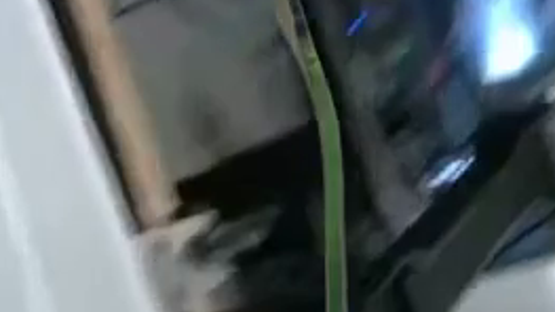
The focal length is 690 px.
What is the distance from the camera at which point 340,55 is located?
2.923ft

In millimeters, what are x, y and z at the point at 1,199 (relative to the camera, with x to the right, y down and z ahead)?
(-96, 15, 234)

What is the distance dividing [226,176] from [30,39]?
2.131 ft

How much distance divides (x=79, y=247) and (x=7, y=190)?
43 mm

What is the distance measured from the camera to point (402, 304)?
329 millimetres

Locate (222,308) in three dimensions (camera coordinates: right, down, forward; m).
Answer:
(-0.029, 0.080, 0.350)

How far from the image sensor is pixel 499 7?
1087 millimetres

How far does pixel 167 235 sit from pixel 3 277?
0.201m

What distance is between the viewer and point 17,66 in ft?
0.865

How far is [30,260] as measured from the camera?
0.244 metres

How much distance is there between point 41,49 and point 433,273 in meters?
0.219

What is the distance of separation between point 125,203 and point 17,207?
145 millimetres

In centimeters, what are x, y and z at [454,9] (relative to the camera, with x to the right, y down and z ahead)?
(26.8, -22.0, 107.6)

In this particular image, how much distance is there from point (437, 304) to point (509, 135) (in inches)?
7.20

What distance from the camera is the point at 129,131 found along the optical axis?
1.511 feet

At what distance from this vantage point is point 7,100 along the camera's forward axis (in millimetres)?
258

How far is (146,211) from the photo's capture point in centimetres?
43.0

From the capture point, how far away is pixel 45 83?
0.890ft
